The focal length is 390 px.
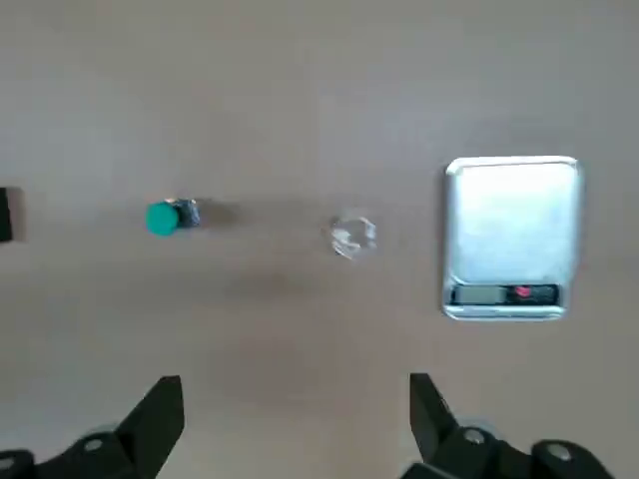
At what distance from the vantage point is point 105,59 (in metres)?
0.483

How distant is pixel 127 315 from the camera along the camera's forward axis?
1.795ft

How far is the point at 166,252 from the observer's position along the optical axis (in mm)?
526

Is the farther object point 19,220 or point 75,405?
point 75,405

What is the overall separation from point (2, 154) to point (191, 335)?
352 mm

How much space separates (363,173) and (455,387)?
319mm

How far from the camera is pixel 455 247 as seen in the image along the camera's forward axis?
46.8 centimetres

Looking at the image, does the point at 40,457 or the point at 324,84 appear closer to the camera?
the point at 324,84

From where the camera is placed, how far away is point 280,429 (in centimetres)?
56.2

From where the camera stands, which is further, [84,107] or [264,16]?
[84,107]

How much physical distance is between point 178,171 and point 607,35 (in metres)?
0.534

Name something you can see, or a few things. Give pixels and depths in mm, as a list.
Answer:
- scale (511, 237): 459 mm
- cup (351, 237): 502 mm
- button (167, 219): 436 mm

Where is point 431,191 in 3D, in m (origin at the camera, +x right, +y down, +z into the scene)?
(0.139, -0.063, 0.484)

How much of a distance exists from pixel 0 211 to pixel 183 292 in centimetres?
27.2

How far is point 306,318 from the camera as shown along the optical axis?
0.528 meters

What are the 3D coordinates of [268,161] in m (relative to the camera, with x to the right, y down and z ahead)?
(-0.067, -0.102, 0.492)

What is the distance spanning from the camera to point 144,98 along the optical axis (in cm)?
48.9

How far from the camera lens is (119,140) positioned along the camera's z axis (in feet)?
1.644
